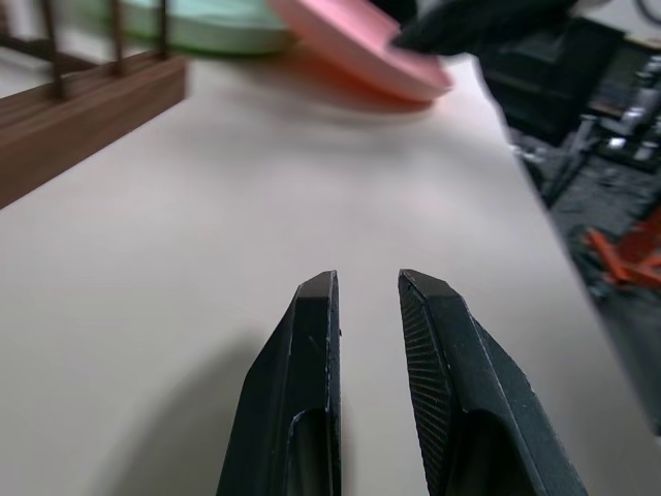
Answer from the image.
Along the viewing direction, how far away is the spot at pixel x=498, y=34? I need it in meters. About 0.178 m.
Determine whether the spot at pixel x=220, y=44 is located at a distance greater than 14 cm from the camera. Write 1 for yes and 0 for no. 1
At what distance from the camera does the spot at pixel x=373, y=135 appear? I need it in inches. That's 9.7 in.
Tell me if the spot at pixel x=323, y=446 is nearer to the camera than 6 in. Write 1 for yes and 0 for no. 1
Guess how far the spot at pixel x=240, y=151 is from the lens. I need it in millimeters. 192 mm from the camera.
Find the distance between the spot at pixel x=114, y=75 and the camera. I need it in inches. That's 6.9 in.
